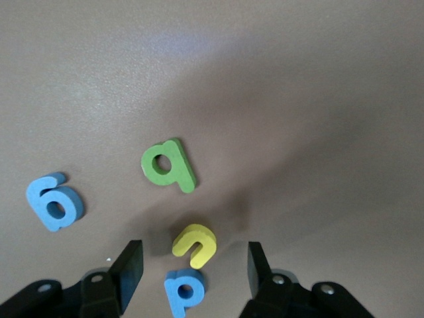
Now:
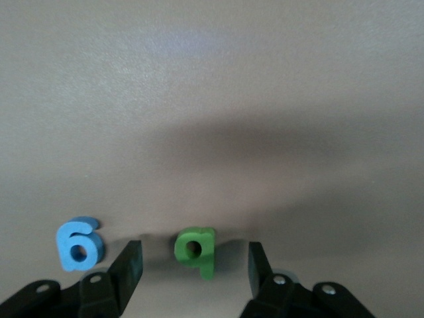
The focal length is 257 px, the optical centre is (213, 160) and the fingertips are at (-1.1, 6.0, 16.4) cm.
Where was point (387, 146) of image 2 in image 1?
out of view
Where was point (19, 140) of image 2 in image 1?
out of view
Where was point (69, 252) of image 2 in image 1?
[47, 211]
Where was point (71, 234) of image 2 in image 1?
[40, 193]
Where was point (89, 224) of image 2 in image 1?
[54, 177]
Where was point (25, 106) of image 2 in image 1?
out of view
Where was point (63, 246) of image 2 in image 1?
[39, 207]
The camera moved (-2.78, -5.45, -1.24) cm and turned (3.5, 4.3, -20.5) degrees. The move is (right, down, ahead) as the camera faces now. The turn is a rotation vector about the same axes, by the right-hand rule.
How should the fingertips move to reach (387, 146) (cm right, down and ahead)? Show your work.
Same point in image 1: out of view, so can't triangulate
Depth ~ 15.0 cm
Right of the camera = (x - centre x) * depth / focal length = (387 - 213) * 15.0 / 257 = 10.2 cm
Down from the camera = (y - centre y) * depth / focal length = (146 - 160) * 15.0 / 257 = -0.8 cm
From the fingertips = (right, down, depth) - fingertips = (10.2, -0.8, 15.0) - (-1.1, 6.0, 16.4) = (11.3, -6.8, -1.4) cm
Between the fingers? no
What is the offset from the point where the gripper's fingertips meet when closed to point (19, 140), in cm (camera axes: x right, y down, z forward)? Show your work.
Same point in image 1: out of view, so can't triangulate
Depth ~ 15.0 cm
Right of the camera ~ -11.5 cm
Down from the camera ~ -1.1 cm
From the fingertips = (right, down, depth) - fingertips = (-11.5, -1.1, 15.0) - (-1.1, 6.0, 16.4) = (-10.4, -7.1, -1.4) cm
Between the fingers? no
